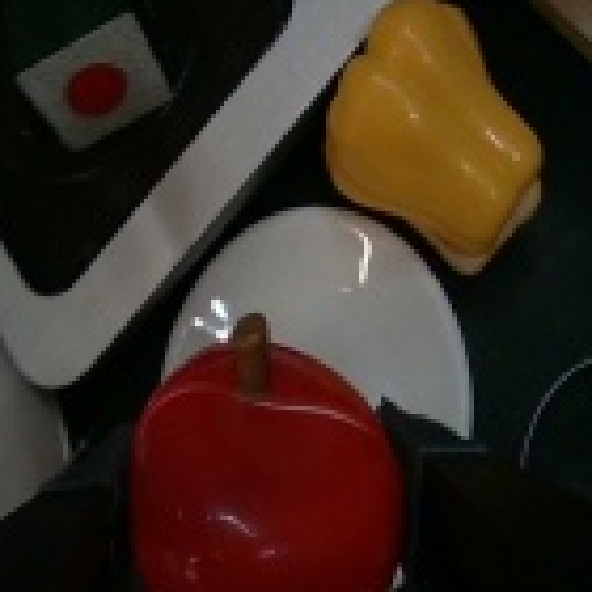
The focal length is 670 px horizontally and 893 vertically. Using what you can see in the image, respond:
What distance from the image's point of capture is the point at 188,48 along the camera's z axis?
0.687 ft

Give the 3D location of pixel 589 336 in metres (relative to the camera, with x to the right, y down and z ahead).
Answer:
(0.086, 0.009, 0.204)

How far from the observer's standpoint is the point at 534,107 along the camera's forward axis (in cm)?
22.3

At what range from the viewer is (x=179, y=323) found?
212 millimetres

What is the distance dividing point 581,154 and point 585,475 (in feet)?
0.245

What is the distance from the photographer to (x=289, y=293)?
209 mm

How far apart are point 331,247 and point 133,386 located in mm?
74

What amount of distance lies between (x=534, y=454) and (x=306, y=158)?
9.9 centimetres

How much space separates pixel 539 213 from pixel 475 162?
0.135ft

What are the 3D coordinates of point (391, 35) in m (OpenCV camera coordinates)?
(0.025, -0.052, 0.187)

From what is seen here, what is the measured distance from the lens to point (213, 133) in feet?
0.657

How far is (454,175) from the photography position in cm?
18.6

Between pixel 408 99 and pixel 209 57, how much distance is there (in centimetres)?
6.3

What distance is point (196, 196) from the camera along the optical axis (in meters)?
0.197

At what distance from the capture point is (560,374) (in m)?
0.203

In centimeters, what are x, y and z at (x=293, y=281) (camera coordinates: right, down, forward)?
(-0.1, -0.3, 20.9)

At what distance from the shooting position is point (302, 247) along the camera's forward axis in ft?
0.688

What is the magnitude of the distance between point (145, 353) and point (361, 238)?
0.076 meters
